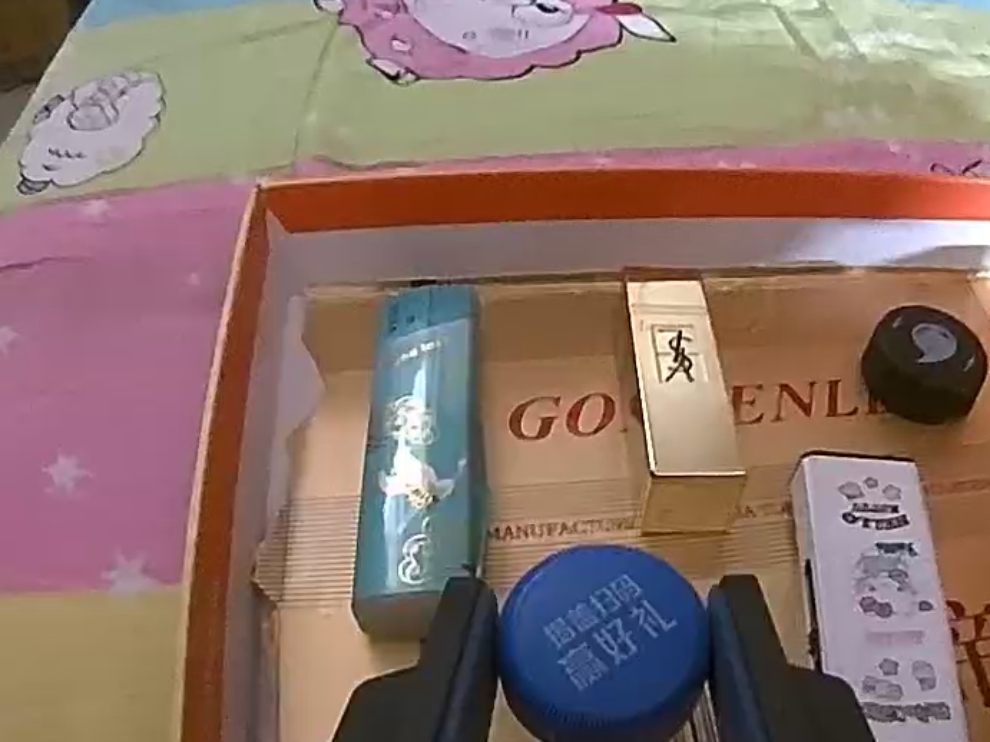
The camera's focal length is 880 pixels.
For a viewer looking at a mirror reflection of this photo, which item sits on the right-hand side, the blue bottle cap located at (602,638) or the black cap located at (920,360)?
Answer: The blue bottle cap.
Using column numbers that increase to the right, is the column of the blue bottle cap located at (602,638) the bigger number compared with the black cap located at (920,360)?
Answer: No.
